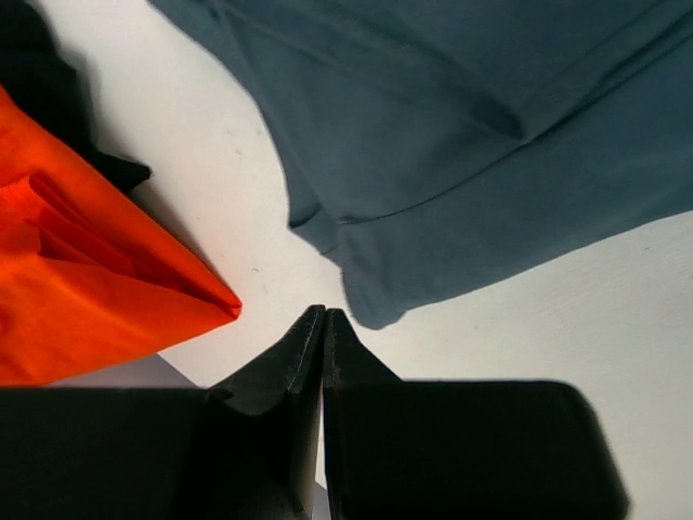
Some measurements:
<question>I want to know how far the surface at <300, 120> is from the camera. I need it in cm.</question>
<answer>It's roughly 21.9cm from the lens.</answer>
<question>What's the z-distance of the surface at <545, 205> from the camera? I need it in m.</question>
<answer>It's about 0.198m away.</answer>
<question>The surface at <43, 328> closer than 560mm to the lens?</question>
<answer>yes</answer>
